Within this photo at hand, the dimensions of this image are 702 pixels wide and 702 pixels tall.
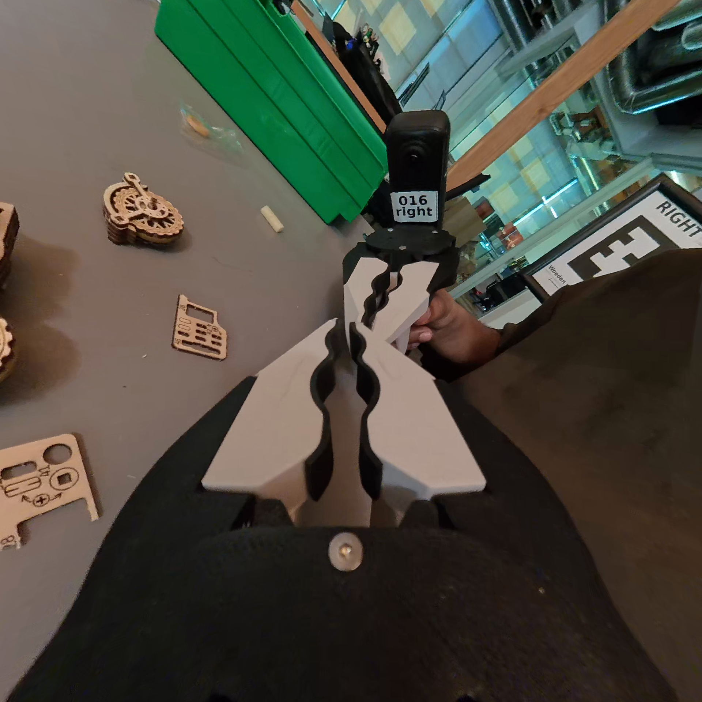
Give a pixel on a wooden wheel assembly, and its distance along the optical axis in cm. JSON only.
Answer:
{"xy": [142, 212], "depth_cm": 16.2}

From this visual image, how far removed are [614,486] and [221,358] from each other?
9.42 inches

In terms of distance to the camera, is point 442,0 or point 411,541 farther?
point 442,0

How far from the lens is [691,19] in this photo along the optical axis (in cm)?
183.7

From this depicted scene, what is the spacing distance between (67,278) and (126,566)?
5.59 inches

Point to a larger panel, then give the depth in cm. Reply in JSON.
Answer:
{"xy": [45, 482], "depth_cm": 9.6}

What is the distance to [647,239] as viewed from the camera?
607 mm

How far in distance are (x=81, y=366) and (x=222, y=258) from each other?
0.401 feet

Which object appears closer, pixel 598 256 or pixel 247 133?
pixel 247 133

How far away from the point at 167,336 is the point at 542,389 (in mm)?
285

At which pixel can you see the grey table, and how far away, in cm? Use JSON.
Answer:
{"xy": [95, 95], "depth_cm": 20.6}

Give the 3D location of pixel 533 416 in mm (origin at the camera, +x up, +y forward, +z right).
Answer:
(-54, 241, 149)

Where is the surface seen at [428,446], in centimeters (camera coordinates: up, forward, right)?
(-2.4, 7.3, 1.9)

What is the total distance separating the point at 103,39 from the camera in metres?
0.246

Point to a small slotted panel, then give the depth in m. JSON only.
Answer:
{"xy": [199, 330], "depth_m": 0.169}

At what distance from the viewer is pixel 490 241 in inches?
189.33

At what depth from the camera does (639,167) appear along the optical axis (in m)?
2.822

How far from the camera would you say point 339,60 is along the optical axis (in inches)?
48.50

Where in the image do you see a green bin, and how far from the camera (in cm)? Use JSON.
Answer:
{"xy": [273, 95], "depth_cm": 32.4}

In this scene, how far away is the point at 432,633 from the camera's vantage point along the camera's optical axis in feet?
0.136

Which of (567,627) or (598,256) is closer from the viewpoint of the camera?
(567,627)

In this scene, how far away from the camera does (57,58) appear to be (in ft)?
0.649
